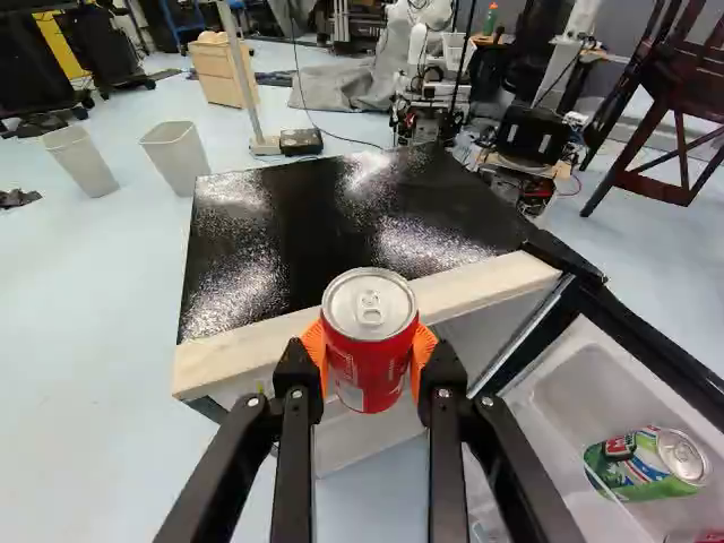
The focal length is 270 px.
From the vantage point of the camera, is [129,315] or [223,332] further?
[129,315]

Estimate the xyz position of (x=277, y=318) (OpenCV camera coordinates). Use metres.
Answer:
(-0.099, 0.038, 0.285)

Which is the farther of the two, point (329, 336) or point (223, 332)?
point (223, 332)

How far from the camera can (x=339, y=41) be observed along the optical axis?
4532mm

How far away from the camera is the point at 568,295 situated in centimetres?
33.8

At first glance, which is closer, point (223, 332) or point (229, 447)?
point (229, 447)

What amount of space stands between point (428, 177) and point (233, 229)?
330 millimetres

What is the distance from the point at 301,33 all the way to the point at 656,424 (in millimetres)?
8677

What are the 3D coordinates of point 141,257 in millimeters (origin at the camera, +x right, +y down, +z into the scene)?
(-1243, -135, 1449)

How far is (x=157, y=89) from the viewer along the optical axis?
349.0 cm

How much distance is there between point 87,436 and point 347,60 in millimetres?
5263

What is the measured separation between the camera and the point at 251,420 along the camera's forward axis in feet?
0.371

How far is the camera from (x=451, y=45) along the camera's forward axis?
1.992 m

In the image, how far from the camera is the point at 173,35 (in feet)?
15.337

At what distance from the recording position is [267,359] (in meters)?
0.255

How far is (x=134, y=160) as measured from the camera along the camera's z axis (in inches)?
86.23

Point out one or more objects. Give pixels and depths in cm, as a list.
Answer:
- open fridge (328, 221): 39.5 cm

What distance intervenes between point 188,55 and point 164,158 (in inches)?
202.94
